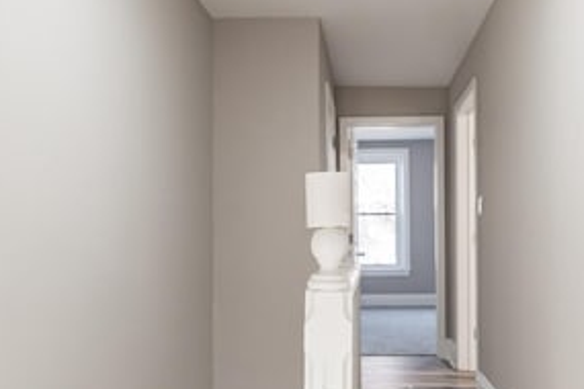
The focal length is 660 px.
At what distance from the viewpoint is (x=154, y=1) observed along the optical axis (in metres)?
3.04

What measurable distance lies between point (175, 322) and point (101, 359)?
921mm

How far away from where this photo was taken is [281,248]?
4.02m

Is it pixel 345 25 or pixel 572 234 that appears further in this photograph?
pixel 345 25

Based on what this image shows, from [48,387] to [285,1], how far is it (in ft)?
8.37

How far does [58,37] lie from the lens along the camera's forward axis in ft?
6.89

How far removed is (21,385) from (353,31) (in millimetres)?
3147

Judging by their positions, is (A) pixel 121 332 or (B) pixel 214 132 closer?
(A) pixel 121 332

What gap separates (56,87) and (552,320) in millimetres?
2018

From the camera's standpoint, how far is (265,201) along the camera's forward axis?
13.3 feet

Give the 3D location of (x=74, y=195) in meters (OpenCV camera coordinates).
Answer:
(-0.73, 0.01, 2.22)

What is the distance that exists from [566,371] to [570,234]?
503 millimetres

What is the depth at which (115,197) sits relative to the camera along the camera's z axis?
2.59 meters

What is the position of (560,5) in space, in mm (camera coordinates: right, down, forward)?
(986, -692, 2483)

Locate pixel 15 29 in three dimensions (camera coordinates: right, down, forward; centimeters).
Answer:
(-76, -45, 184)

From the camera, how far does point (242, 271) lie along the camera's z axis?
13.3 feet

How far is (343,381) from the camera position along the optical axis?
5.03 ft

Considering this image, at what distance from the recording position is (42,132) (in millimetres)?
1991

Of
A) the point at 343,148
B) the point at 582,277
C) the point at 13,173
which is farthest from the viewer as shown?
the point at 343,148

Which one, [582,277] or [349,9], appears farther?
[349,9]

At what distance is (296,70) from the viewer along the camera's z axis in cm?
405

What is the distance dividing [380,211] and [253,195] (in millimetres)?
6122

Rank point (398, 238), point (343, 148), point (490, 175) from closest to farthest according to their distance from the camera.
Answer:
point (490, 175), point (343, 148), point (398, 238)
